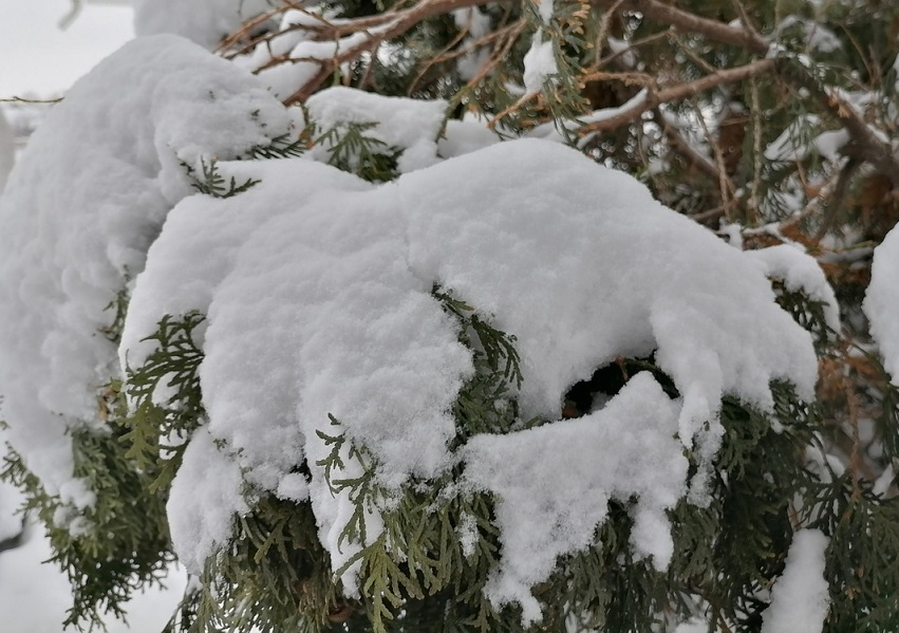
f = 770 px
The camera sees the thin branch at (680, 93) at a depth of sixty-one centimetres.
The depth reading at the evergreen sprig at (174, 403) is forty centimetres.
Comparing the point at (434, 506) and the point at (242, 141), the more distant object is the point at (242, 141).
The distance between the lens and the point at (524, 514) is thirty-six centimetres.
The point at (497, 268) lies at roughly thirty-nine centimetres from the camera.
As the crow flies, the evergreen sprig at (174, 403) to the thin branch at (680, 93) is forty-four centimetres.
